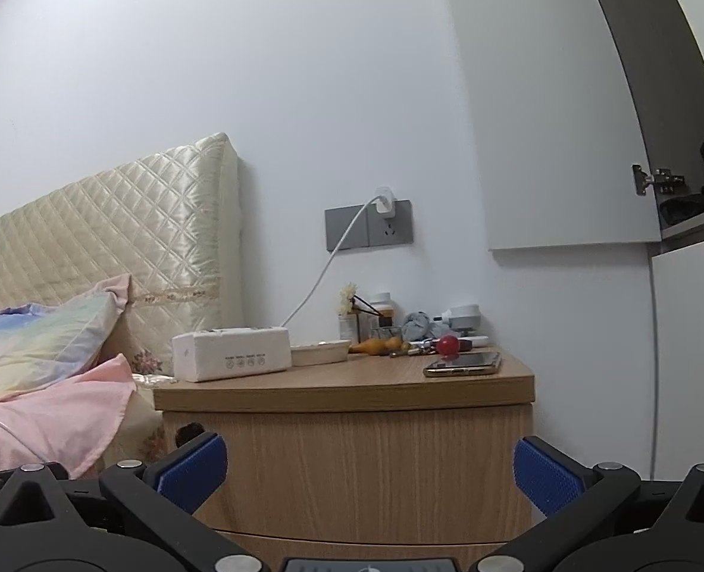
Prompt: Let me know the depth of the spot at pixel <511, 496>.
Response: Approx. 37.2 cm

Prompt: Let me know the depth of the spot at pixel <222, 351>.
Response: Approx. 51.9 cm

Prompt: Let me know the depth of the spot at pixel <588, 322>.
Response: Approx. 76.9 cm

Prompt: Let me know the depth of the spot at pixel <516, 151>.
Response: Approx. 80.1 cm

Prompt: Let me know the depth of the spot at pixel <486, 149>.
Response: Approx. 81.9 cm

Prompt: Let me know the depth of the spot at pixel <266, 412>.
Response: Approx. 42.8 cm

